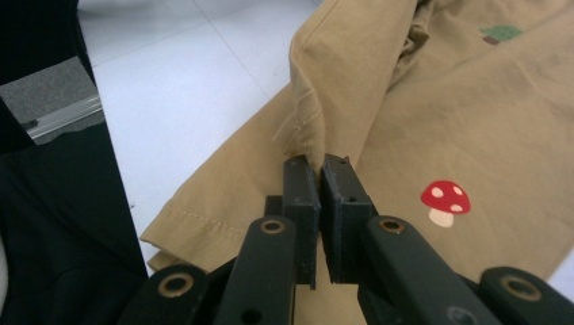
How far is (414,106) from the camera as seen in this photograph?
183 millimetres

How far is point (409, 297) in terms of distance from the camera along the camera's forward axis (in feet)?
0.16

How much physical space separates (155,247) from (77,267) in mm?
141

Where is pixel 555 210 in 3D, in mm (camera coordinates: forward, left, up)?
(150, -138, -25)

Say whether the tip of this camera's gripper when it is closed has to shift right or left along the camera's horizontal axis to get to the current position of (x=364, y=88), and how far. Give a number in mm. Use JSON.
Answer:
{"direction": "right", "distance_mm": 26}

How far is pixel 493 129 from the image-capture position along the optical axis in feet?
0.58

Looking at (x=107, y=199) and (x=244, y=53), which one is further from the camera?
(x=107, y=199)

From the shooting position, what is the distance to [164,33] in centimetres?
26.5

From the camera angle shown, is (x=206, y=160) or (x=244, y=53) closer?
(x=206, y=160)

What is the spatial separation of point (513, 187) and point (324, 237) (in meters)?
0.13

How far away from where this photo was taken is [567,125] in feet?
0.57

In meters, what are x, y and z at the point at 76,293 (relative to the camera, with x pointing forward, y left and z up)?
(0.231, 0.166, -0.104)

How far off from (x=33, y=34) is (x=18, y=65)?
0.12m

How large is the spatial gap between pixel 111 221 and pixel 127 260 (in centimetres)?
3.9

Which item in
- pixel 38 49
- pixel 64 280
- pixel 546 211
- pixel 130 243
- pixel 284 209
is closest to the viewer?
pixel 284 209

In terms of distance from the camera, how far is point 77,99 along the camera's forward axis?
118.0cm

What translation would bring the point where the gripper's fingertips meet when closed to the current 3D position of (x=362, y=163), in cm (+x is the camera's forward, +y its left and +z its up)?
(5.7, -3.5, 0.6)

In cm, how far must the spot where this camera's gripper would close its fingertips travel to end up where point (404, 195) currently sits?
7.1

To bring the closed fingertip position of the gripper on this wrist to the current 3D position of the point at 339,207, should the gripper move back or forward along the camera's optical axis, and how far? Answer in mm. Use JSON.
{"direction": "back", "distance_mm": 37}

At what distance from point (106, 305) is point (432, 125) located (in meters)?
0.28

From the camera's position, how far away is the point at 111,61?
0.25 meters

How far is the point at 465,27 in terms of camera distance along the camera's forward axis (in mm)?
222

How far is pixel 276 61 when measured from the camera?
0.760 ft

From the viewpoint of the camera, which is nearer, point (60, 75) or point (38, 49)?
point (38, 49)

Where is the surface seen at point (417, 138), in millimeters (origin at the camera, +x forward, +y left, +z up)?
(175, -78, 14)

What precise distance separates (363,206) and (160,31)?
268mm

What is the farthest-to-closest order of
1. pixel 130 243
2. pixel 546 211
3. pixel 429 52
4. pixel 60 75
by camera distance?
pixel 60 75 > pixel 130 243 > pixel 429 52 > pixel 546 211
